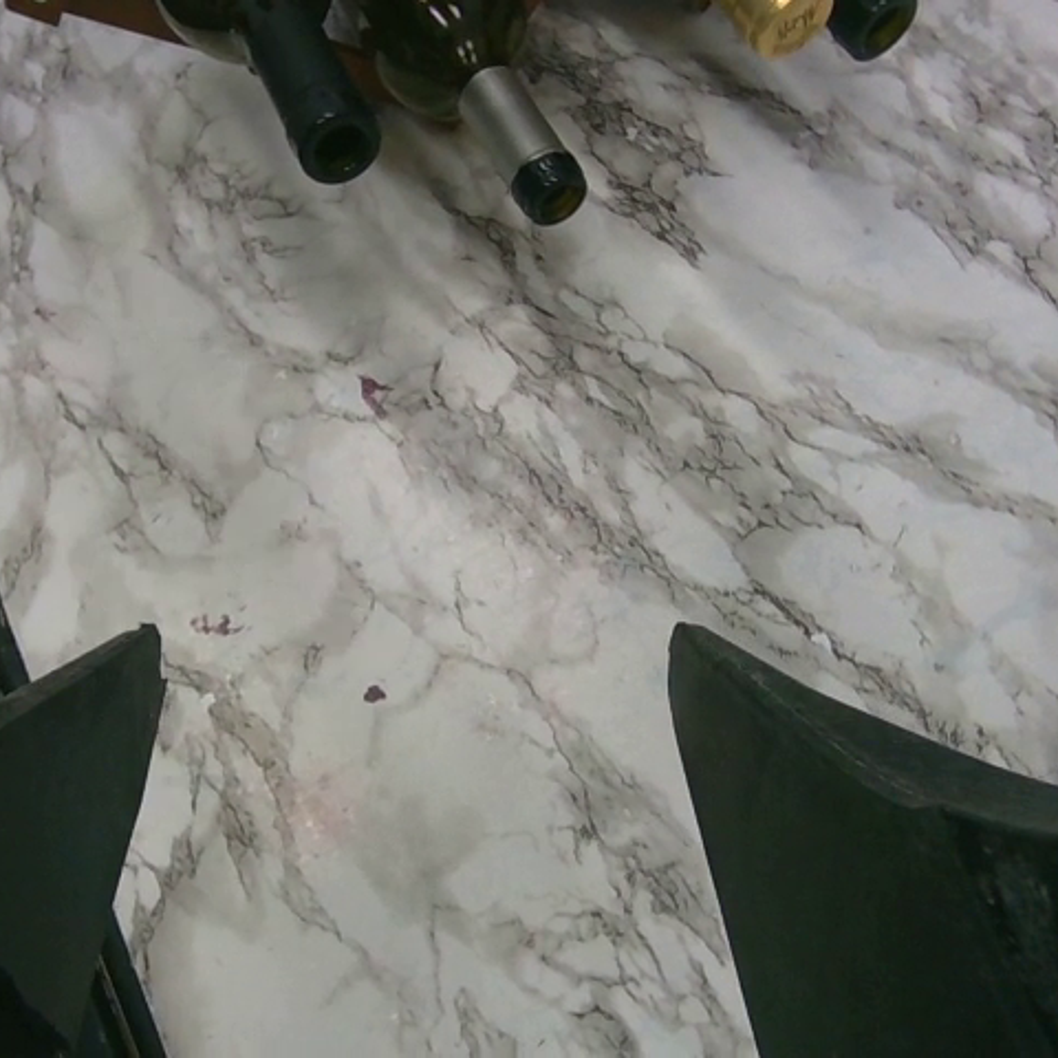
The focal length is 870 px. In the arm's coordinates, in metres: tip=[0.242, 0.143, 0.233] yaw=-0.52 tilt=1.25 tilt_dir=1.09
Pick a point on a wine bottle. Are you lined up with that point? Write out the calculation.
Wine bottle: pixel (270, 34)
Where the gripper would land, going straight down: (512, 783)
Error right in the image ≈ -0.062 m
Error up in the image ≈ 0.235 m
Image right, in the arm's axes = (cos(yaw), sin(yaw)) = (cos(-0.52), sin(-0.52)) = (0.868, -0.497)
Image up, in the arm's axes = (-sin(yaw), cos(yaw)) = (0.497, 0.868)
Move = error right × image right + error up × image up = -0.062 × (0.868, -0.497) + 0.235 × (0.497, 0.868) = (0.063, 0.235) m
New position = tip + move = (0.242, 0.143) + (0.063, 0.235) = (0.305, 0.378) m
Distance to move = √(0.063² + 0.235²) = 0.243 m
Lined up (within 0.02 m)? 0.243 ≥ 0.02, so no
